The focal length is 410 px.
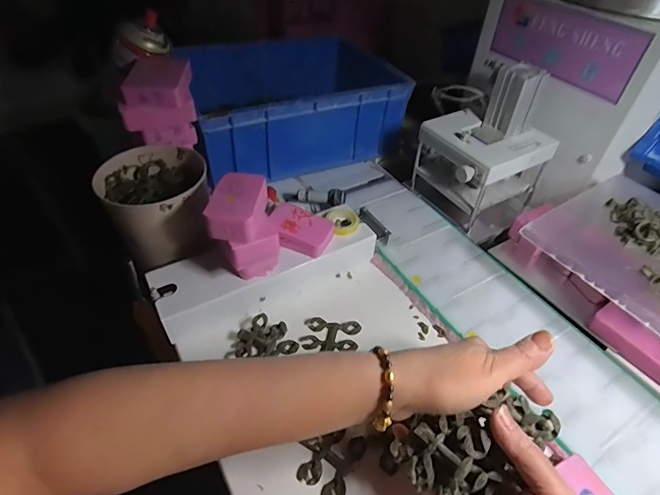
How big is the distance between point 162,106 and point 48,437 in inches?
13.49

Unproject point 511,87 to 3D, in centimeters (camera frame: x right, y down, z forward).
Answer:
(22.3, -19.7, 50.2)

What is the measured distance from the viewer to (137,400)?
235 millimetres

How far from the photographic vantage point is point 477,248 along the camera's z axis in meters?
0.53

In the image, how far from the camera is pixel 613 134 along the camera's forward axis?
49.5 centimetres

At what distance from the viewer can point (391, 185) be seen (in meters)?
0.63

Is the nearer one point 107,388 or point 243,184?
point 107,388

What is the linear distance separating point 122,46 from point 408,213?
41.2cm

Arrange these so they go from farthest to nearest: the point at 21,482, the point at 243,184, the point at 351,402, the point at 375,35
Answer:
the point at 375,35 > the point at 243,184 > the point at 351,402 > the point at 21,482

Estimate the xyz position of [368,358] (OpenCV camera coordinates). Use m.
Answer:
(0.025, 0.073, 0.267)

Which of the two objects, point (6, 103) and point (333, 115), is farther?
point (6, 103)

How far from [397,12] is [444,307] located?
1.01 meters

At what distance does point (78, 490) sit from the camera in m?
0.22

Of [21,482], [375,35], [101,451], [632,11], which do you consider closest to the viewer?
[21,482]

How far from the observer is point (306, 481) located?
1.119 ft

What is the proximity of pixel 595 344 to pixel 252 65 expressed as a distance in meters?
0.67

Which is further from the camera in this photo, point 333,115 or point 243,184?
point 333,115

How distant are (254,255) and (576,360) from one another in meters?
0.34

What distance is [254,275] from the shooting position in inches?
17.35

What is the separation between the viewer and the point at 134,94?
430 mm

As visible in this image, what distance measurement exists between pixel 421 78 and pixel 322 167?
1.356 ft

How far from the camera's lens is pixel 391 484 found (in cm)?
34.0

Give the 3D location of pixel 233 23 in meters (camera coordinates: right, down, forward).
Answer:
(-0.284, -0.661, 1.204)
